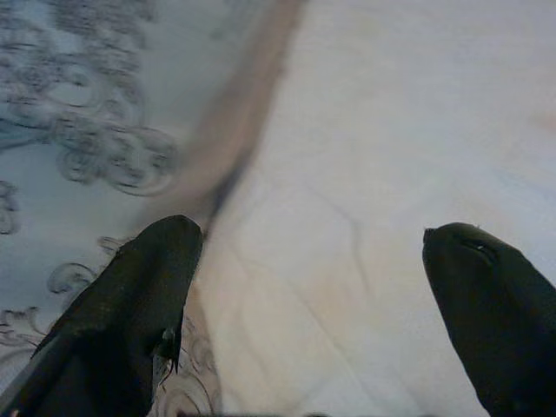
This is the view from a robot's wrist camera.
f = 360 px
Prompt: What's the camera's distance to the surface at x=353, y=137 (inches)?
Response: Maybe 18.3 inches.

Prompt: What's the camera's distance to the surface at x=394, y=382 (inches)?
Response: Maybe 10.3 inches.

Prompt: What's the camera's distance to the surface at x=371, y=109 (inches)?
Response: Maybe 19.6 inches.

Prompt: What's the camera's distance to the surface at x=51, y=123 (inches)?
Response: Maybe 11.3 inches.

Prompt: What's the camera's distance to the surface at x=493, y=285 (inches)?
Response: Maybe 2.8 inches.

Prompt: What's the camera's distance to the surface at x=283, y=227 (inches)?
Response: Maybe 15.4 inches.

